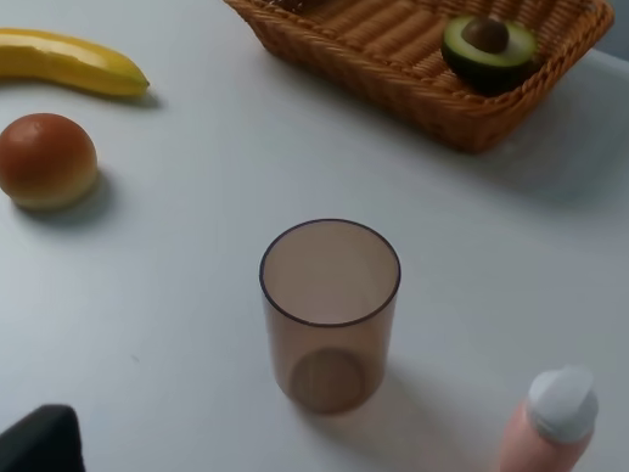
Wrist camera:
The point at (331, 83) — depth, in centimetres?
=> Relative to the camera, the point at (331, 83) sits at a depth of 61.4 centimetres.
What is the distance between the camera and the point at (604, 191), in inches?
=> In camera coordinates, the point at (604, 191) has a depth of 20.9 inches.
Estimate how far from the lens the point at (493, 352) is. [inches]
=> The depth of the point at (493, 352) is 17.3 inches.
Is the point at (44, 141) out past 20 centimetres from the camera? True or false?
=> True.
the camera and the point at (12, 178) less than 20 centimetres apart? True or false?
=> False.
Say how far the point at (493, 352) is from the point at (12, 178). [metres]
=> The actual distance between the point at (493, 352) and the point at (12, 178) is close to 0.328 metres.
